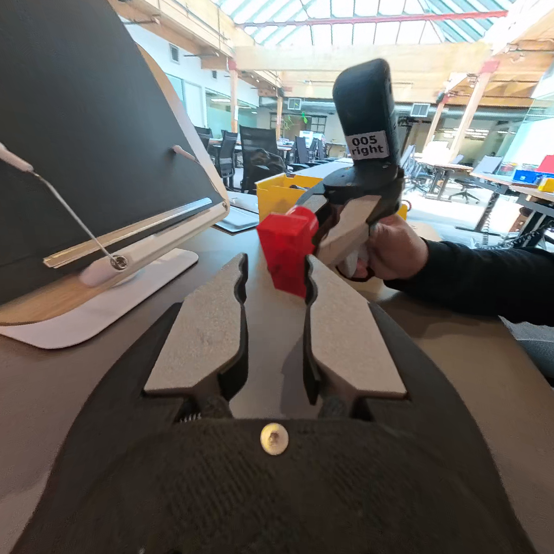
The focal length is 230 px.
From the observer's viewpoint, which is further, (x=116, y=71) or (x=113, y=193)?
(x=116, y=71)

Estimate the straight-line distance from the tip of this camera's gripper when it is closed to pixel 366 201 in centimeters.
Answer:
10.5

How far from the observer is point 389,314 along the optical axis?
30.0 centimetres

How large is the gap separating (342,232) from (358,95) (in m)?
0.117

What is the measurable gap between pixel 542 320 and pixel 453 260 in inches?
5.42

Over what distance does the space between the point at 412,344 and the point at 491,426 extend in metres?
0.187

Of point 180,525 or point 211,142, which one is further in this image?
point 211,142

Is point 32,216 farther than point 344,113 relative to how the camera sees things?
No

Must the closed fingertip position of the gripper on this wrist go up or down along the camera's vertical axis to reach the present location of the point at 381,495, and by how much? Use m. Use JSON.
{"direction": "down", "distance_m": 0.054}

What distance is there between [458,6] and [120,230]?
8038 millimetres

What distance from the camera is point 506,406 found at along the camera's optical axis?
197 millimetres

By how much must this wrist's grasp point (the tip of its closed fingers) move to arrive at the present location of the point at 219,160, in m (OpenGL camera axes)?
(-0.899, 1.799, -3.460)

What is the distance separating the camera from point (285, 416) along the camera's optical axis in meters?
0.175

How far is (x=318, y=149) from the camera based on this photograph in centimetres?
427.0

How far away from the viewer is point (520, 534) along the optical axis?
0.135 ft

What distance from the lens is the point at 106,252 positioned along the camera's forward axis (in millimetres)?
177

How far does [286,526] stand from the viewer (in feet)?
0.128

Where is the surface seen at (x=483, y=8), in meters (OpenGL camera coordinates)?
(4.058, 5.277, -4.568)

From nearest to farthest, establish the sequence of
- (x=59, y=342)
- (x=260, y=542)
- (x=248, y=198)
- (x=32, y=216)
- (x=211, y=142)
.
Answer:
1. (x=260, y=542)
2. (x=32, y=216)
3. (x=59, y=342)
4. (x=248, y=198)
5. (x=211, y=142)

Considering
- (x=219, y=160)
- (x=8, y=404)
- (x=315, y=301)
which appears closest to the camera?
(x=315, y=301)

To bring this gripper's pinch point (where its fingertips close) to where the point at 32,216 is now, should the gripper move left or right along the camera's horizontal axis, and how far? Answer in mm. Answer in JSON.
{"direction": "left", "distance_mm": 153}

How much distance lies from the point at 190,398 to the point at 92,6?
16.21 inches

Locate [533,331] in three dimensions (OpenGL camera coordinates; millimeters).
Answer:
(644, -138, -585)

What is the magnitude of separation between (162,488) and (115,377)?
35 mm

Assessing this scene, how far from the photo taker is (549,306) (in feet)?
0.924

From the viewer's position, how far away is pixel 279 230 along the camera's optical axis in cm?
14.8

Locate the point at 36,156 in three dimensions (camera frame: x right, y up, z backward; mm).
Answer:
(-162, 81, -157)
